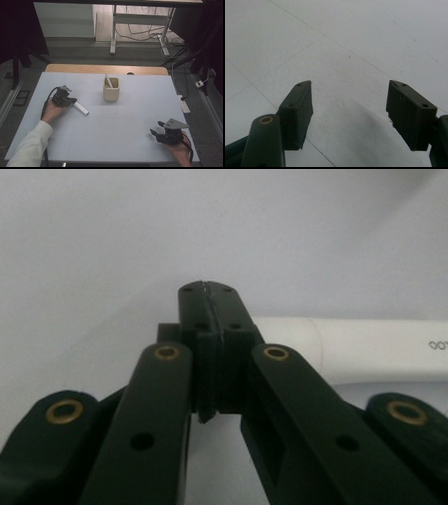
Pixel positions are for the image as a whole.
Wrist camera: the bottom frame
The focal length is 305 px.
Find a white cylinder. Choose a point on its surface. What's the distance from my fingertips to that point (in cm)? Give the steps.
Where the fingertips would meet: at (196, 324), depth ≈ 10.8 cm
White cylinder: at (378, 345), depth ≈ 9.9 cm
Forward = object depth − fingertip depth = 9.9 − 10.8 = -0.9 cm
Right of the fingertips ≈ 5.9 cm
Down from the fingertips ≈ 0.8 cm
Straight-line distance = √(forward² + right² + down²) = √((-0.9)² + 5.9² + 0.8²) = 6.0 cm
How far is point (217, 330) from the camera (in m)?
0.080
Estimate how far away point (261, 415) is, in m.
0.072
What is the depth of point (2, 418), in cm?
9.9
